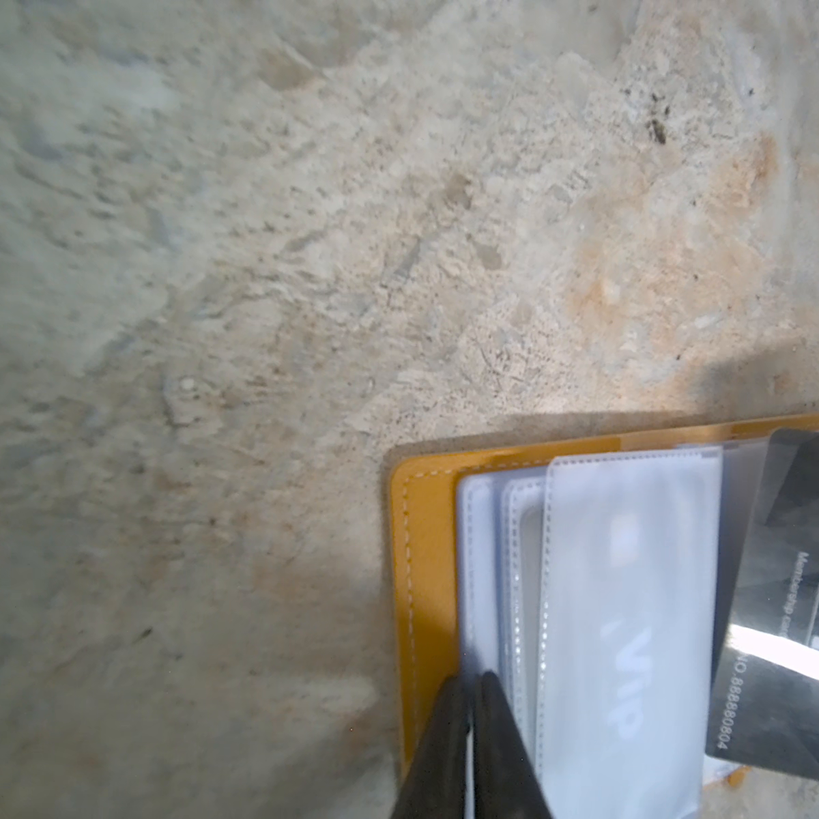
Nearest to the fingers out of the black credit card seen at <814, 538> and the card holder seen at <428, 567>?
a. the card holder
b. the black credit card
a.
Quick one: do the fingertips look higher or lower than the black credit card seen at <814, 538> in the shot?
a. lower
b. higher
a.
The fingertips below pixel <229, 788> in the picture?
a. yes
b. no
b.
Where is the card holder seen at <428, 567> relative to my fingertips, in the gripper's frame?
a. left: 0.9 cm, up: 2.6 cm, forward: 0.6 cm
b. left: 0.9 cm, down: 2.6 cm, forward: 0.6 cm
a.
